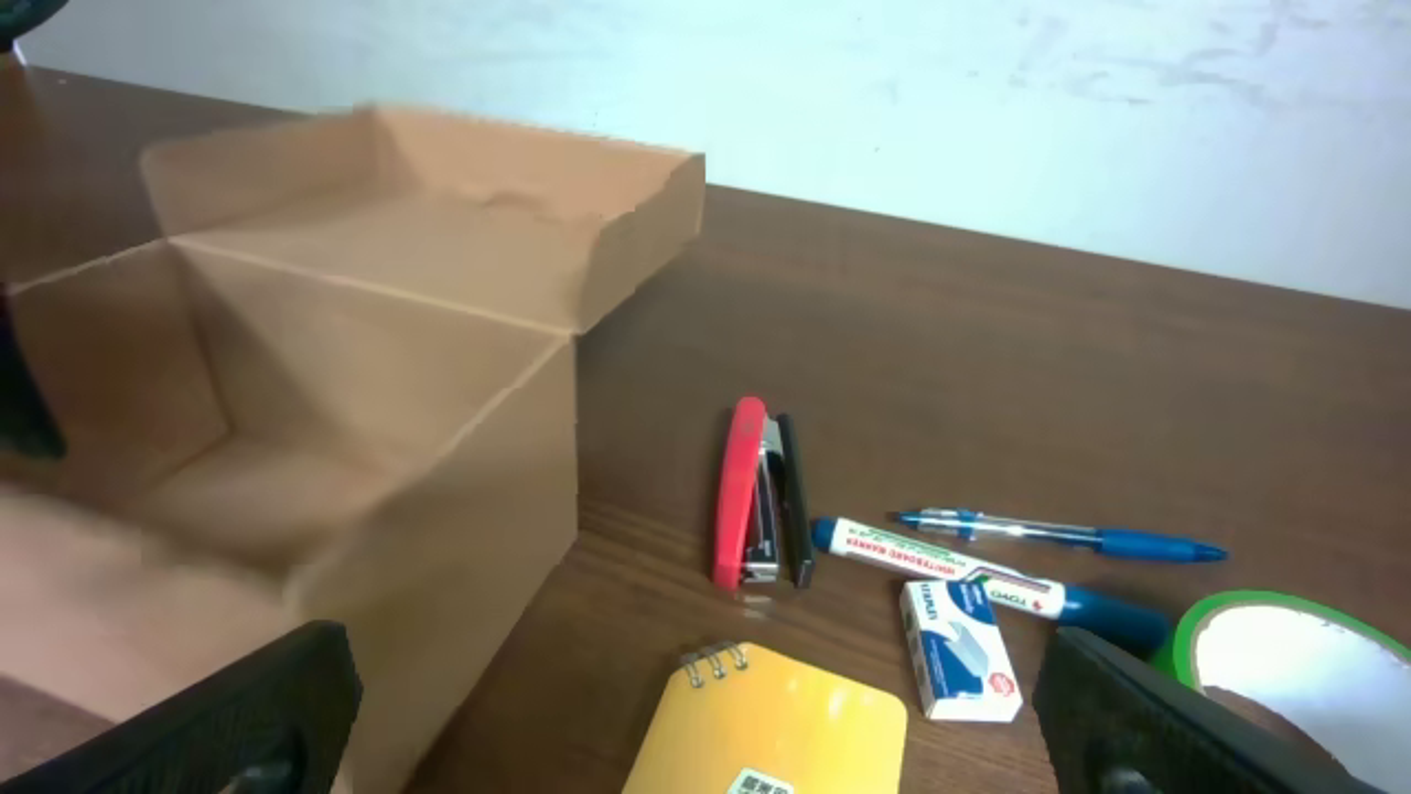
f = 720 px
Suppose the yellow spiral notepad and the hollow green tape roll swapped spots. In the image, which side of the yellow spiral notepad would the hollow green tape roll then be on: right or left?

left

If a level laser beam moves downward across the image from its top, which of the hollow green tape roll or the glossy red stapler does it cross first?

the glossy red stapler

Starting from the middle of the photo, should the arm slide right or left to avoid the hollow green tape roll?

left

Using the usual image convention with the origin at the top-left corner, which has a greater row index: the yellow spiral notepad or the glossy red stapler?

the yellow spiral notepad

